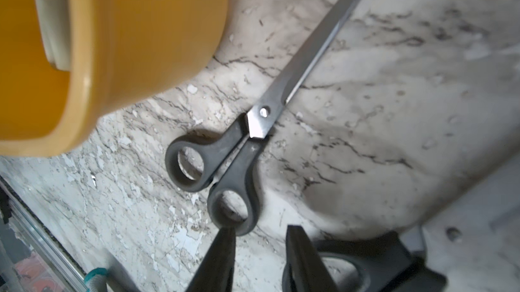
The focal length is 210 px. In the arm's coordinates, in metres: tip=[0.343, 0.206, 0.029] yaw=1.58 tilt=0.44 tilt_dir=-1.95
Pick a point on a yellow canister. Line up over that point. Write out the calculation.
Yellow canister: pixel (1, 67)
Spot straight below the gripper: (273, 207)
Error right in the image ≈ -0.162 m
Error up in the image ≈ 0.064 m
Image right, in the arm's axes = (cos(yaw), sin(yaw)) = (cos(1.58), sin(1.58)) = (-0.009, 1.000)
Image up, in the arm's axes = (-sin(yaw), cos(yaw)) = (-1.000, -0.009)
Move = error right × image right + error up × image up = -0.162 × (-0.009, 1.000) + 0.064 × (-1.000, -0.009) = (-0.063, -0.163) m
Goal = tip + move = (0.343, 0.206) + (-0.063, -0.163) = (0.280, 0.043) m
Distance to move = √((-0.063)² + (-0.163)²) = 0.175 m
Lined up before the move (within 0.02 m)? 0.175 ≥ 0.02, so no
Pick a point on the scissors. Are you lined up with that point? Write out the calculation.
Scissors: pixel (252, 126)
Spot straight below the gripper: (273, 207)
Error right in the image ≈ -0.011 m
Error up in the image ≈ 0.042 m
Image right, in the arm's axes = (cos(yaw), sin(yaw)) = (cos(1.58), sin(1.58)) = (-0.009, 1.000)
Image up, in the arm's axes = (-sin(yaw), cos(yaw)) = (-1.000, -0.009)
Move = error right × image right + error up × image up = -0.011 × (-0.009, 1.000) + 0.042 × (-1.000, -0.009) = (-0.042, -0.011) m
Goal = tip + move = (0.343, 0.206) + (-0.042, -0.011) = (0.301, 0.195) m
Distance to move = √((-0.042)² + (-0.011)²) = 0.043 m
Lined up (within 0.02 m)? 0.043 ≥ 0.02, so no
